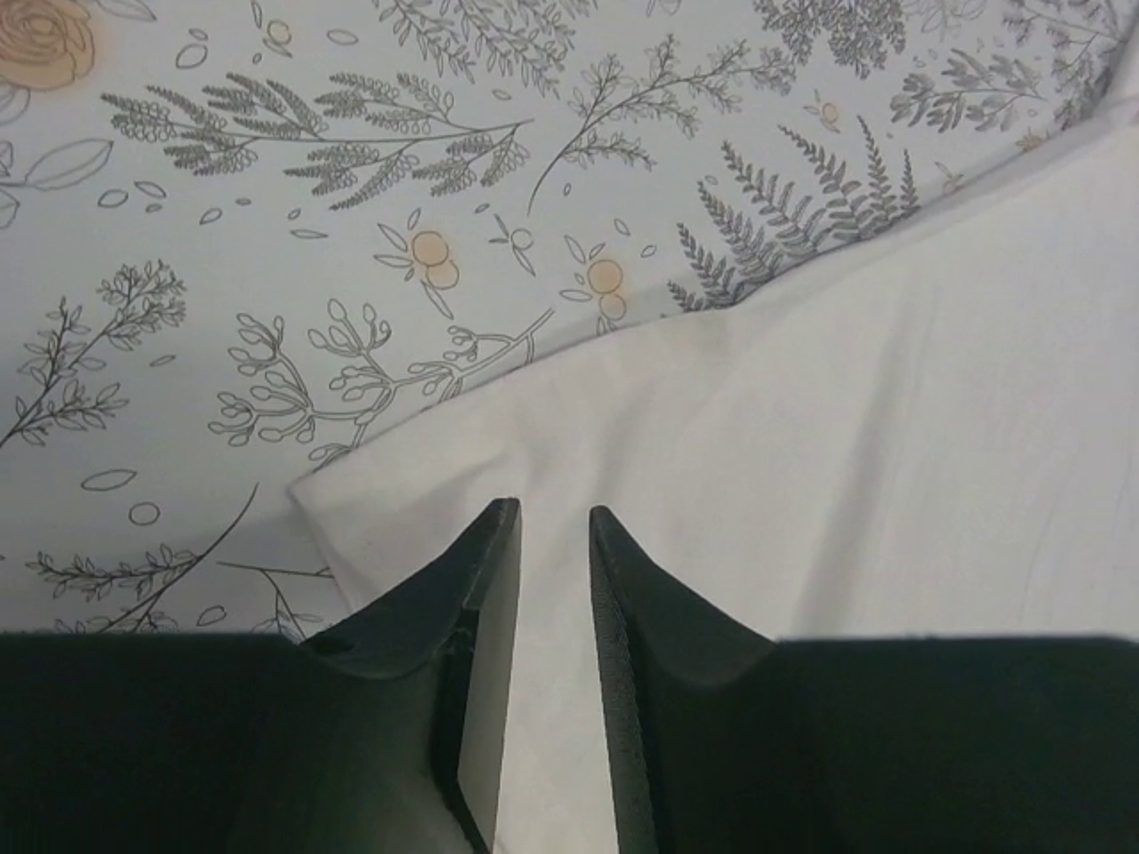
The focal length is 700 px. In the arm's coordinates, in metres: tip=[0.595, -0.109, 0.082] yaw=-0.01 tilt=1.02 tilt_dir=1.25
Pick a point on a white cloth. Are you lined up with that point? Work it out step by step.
White cloth: at (887, 445)
Where the gripper would land, going straight down: (458, 506)
Error right in the image ≈ 0.179 m
Error up in the image ≈ 0.023 m
Image right, in the arm's axes = (cos(yaw), sin(yaw)) = (cos(-0.01), sin(-0.01)) = (1.000, -0.010)
Image up, in the arm's axes = (-sin(yaw), cos(yaw)) = (0.010, 1.000)
Move = error right * image right + error up * image up = 0.179 * (1.000, -0.010) + 0.023 * (0.010, 1.000) = (0.179, 0.021) m
Goal = tip + move = (0.595, -0.109) + (0.179, 0.021) = (0.774, -0.088) m
Length of the move = sqrt(0.179^2 + 0.021^2) = 0.180 m
Lined up (within 0.02 m)? 0.180 >= 0.02, so no
